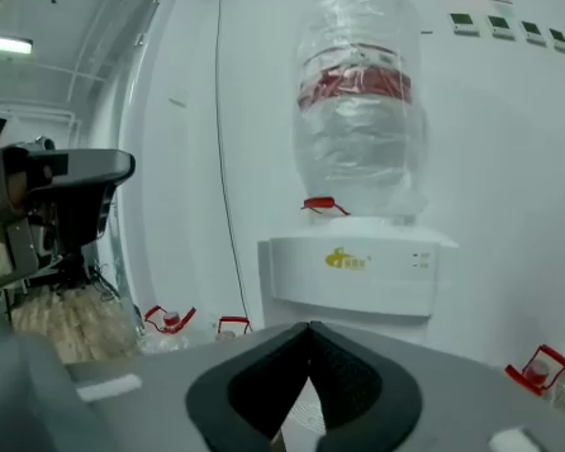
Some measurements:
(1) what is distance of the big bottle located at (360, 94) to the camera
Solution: 24.6 centimeters
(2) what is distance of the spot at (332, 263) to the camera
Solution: 26.2 centimeters
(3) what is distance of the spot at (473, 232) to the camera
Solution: 33.4 centimeters
